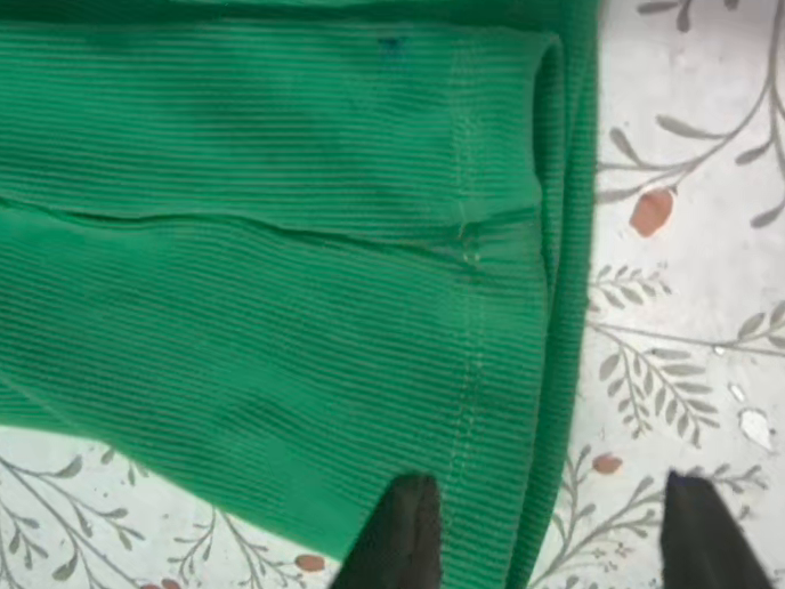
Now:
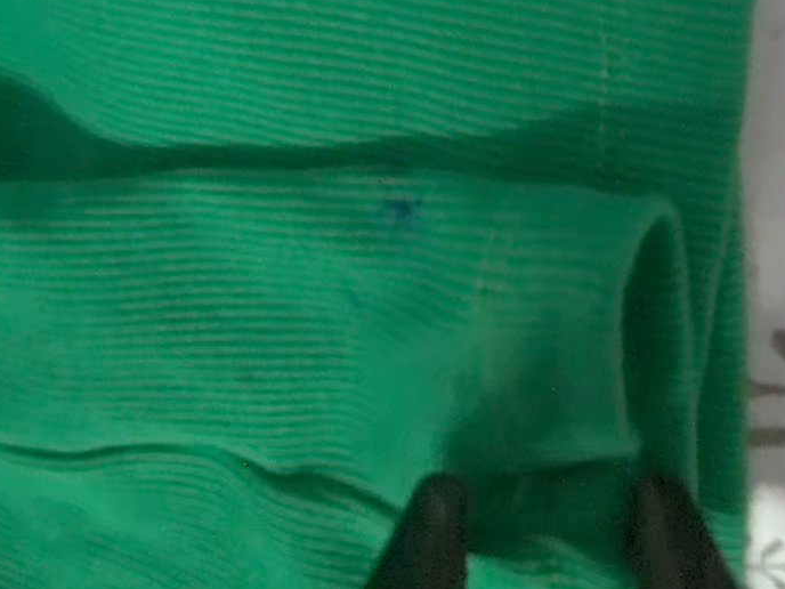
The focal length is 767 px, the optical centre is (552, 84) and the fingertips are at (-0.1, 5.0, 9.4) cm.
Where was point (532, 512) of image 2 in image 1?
[472, 246]
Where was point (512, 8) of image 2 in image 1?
out of view
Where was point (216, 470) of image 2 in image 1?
[237, 232]
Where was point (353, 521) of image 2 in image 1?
[349, 257]
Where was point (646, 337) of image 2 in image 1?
[540, 129]
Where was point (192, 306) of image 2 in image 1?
[230, 112]
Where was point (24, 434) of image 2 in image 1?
[94, 204]
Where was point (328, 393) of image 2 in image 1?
[330, 172]
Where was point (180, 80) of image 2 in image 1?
out of view
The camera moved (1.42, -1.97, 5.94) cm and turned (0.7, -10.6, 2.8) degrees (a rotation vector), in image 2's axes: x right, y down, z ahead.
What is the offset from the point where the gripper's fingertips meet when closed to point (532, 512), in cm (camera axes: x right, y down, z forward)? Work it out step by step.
In image 1: (472, 246)
Lens distortion: small
With the camera's turn undone = (472, 246) rotated by (-0.7, 10.6, -2.8) degrees = (623, 256)
Shift in y = 256 − 512 = -256 px
Pixels from centre = 256 − 84 = 172 px
Depth = (focal length × move down − pixels from centre × move ahead) / shift = (767 × (-1.97) − 172 × 5.94) / (-256) = (-1510.99 − 1021.68) / (-256) = -2532.67 / (-256) = 9.9 cm
Right of the camera ≈ -0.3 cm
Down from the camera ≈ 5.2 cm
Offset = (right, down, depth) − fingertips = (-0.3, 5.2, 9.9) − (-0.1, 5.0, 9.4) = (-0.2, 0.2, 0.5) cm
If I closed now, would that point be between the fingertips? yes
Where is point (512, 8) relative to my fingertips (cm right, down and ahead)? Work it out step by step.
In image 1: out of view, so can't triangulate
Estimated depth ≈ 9.0 cm
Right of the camera = (x − centre x) × depth / focal length = (512 − 552) × 9.0 / 767 = -0.5 cm
Down from the camera = (y − centre y) × depth / focal length = (8 − 84) × 9.0 / 767 = -0.9 cm
Offset = (right, down, depth) − fingertips = (-0.5, -0.9, 9.0) − (-0.1, 5.0, 9.4) = (-0.4, -5.9, -0.4) cm
If I closed now, would that point be between the fingertips? no
